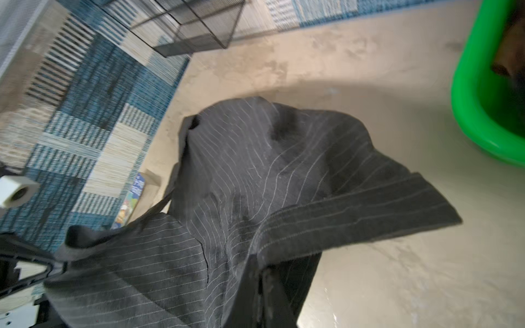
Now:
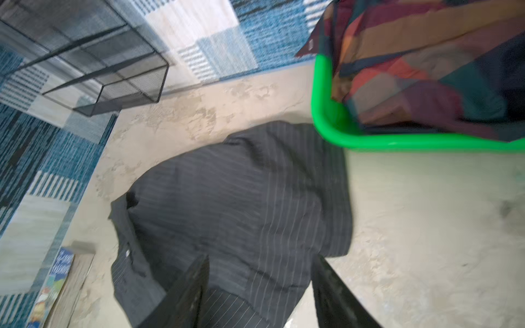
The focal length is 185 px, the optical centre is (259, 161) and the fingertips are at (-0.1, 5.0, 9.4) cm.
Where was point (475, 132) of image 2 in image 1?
out of view
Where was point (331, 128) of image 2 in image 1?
[481, 119]
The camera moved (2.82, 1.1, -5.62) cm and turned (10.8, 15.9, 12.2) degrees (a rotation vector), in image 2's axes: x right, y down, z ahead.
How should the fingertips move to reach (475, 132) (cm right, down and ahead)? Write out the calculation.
In image 1: out of view, so can't triangulate
Depth ≈ 16.9 cm
Right of the camera ≈ 19.8 cm
Down from the camera ≈ -2.5 cm
Offset = (right, down, depth) − fingertips = (19.8, -2.5, 16.9) − (-0.1, 5.0, 9.4) = (19.9, -7.5, 7.5) cm
Is that point where the fingertips would close? no
